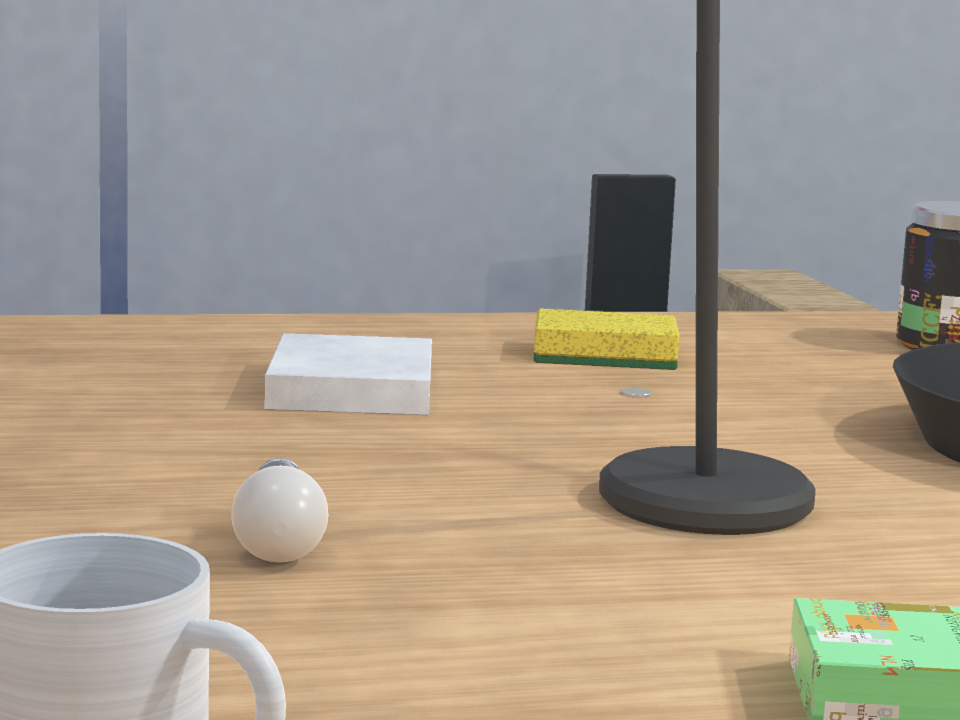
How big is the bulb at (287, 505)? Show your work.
True size ≈ 4.6 cm
Edge pixels: (245, 548), (314, 480)
Size in pixels = √((314 - 245)² + (548 - 480)²) = 97 px
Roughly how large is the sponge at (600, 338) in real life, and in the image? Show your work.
True size ≈ 10.5 cm
Edge pixels: (535, 335), (678, 342)
Size in pixels = √((678 - 535)² + (342 - 335)²) = 143 px
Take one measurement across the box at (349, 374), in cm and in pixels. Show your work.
True size ≈ 10.6 cm
Edge pixels: (267, 371), (430, 377)
Size in pixels = √((430 - 267)² + (377 - 371)²) = 163 px
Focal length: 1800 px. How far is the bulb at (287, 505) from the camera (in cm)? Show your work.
Distance from the camera = focal length · true size / size in pixels = 1800 · 4.6 / 97 = 85.4 cm
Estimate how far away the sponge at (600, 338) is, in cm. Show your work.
Distance from the camera = focal length · true size / size in pixels = 1800 · 10.5 / 143 = 132.2 cm
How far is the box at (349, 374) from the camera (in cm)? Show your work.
Distance from the camera = focal length · true size / size in pixels = 1800 · 10.6 / 163 = 117.1 cm
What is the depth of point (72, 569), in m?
0.658
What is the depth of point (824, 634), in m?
0.733
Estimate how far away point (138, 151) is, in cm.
454.8
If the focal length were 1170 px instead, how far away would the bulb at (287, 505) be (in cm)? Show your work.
Distance from the camera = focal length · true size / size in pixels = 1170 · 4.6 / 97 = 55.5 cm
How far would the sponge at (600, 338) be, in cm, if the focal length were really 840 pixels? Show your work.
Distance from the camera = focal length · true size / size in pixels = 840 · 10.5 / 143 = 61.7 cm
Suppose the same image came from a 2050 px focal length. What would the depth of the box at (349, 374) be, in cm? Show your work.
Distance from the camera = focal length · true size / size in pixels = 2050 · 10.6 / 163 = 133.3 cm
